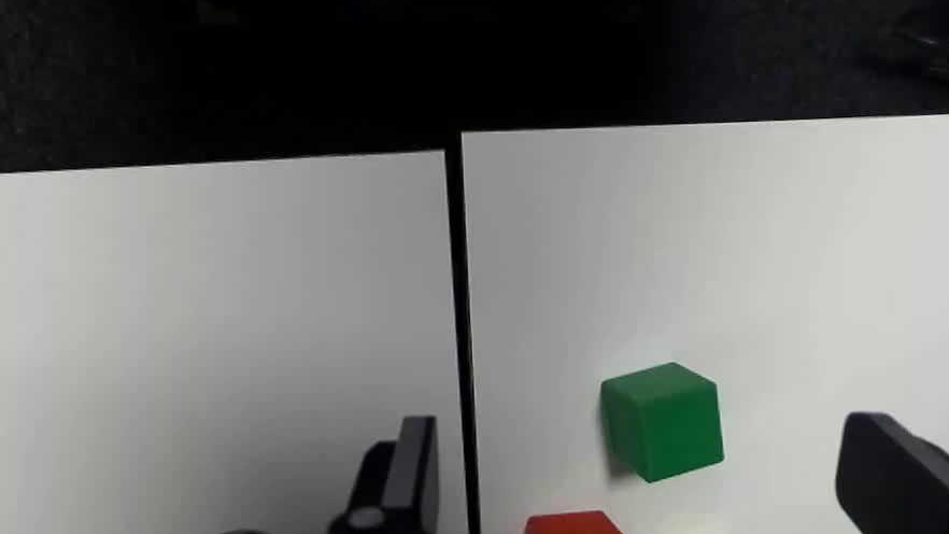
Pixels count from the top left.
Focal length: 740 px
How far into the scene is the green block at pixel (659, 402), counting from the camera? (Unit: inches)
16.1
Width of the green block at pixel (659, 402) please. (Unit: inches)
2.7
